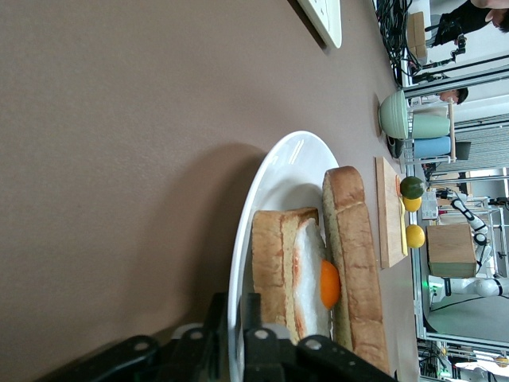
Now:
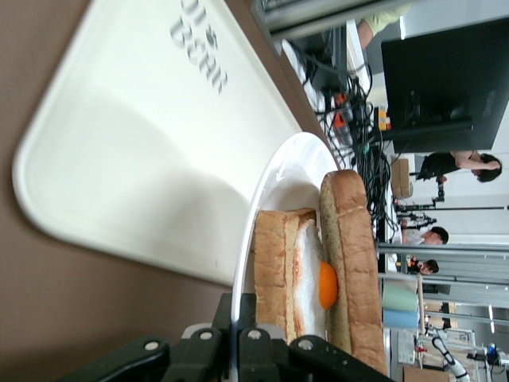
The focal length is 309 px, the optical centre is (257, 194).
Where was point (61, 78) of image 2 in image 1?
out of view
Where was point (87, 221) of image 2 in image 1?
out of view
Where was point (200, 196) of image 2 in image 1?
out of view
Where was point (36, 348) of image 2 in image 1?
out of view
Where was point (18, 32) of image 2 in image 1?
out of view
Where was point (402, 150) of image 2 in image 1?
out of view
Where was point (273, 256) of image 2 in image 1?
moved
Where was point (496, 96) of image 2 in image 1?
out of view
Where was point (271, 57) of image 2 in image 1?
out of view
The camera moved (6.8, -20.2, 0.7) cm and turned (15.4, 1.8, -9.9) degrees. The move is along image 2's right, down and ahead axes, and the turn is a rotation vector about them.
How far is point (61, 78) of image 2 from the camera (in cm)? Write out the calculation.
Same point in image 1: out of view, so can't triangulate
Depth by eye ≈ 17.4 cm
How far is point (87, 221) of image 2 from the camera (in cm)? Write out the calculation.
Same point in image 1: out of view, so can't triangulate
Depth by eye ≈ 18.4 cm
